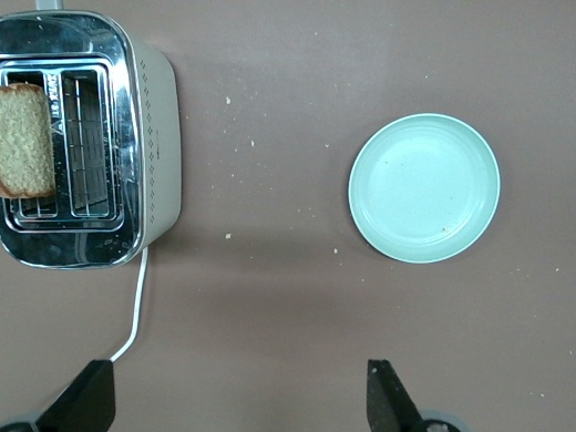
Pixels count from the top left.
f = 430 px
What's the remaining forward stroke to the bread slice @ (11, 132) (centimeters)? 22.6 cm
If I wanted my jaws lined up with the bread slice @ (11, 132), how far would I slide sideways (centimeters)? 22.0 cm left
